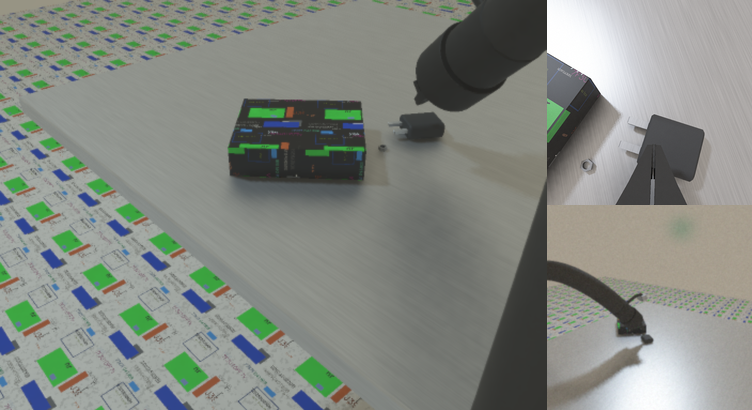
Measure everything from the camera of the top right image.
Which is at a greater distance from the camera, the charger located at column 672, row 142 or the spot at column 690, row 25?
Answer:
The spot at column 690, row 25
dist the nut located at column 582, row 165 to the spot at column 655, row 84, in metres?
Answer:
0.100 metres
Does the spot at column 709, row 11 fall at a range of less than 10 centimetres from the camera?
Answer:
No
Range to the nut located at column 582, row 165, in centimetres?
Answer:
17.4 centimetres
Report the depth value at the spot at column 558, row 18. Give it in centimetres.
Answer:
21.8 centimetres
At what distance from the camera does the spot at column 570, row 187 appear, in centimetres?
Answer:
17.2 centimetres
